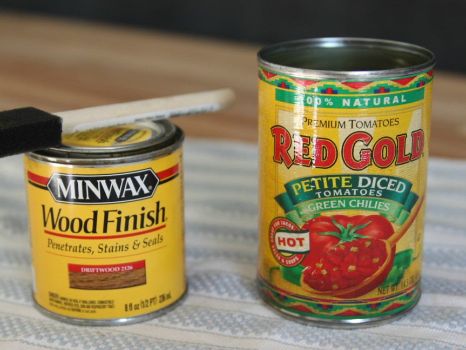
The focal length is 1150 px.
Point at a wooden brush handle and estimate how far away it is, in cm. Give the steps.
Pixel: (146, 110)
Edges: (62, 121), (233, 97)
Apparent size = sqrt((233 - 62)^2 + (121 - 97)^2) = 173 px
True size ≈ 7.8 cm
Depth = focal length * true size / apparent size = 1150 * 7.8 / 173 = 51.8 cm
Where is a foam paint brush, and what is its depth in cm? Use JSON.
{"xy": [58, 124], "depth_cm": 49.3}
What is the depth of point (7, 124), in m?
0.483
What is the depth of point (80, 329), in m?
0.518
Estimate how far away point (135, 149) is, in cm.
50.0
